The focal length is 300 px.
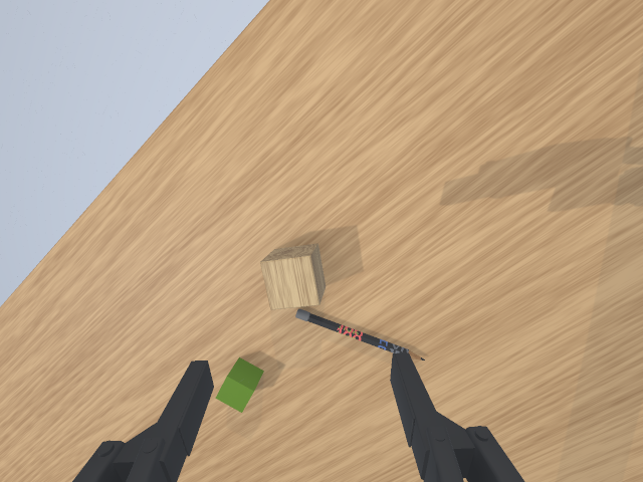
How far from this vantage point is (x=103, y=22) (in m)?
1.02

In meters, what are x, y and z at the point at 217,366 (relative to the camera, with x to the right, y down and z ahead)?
(-0.118, 0.142, 0.342)

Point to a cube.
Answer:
(293, 276)

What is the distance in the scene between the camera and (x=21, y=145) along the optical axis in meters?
1.17

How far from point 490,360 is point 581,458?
14.3 cm

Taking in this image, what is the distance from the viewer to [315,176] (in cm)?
27.7

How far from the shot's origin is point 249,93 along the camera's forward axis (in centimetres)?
26.8

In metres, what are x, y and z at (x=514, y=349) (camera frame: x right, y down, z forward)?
(0.186, 0.105, 0.290)

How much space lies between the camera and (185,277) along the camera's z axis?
12.63 inches

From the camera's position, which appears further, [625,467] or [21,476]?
[21,476]

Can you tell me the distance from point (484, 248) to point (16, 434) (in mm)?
639

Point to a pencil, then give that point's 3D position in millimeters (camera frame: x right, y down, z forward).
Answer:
(354,333), at (32, 92, 299)

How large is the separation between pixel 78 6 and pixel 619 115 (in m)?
1.49

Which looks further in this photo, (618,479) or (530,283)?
(618,479)

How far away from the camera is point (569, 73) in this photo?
0.763 ft

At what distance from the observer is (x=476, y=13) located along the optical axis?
23.2 cm

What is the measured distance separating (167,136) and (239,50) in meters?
0.10

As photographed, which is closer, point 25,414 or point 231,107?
point 231,107

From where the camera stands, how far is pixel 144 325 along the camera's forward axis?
1.125 ft
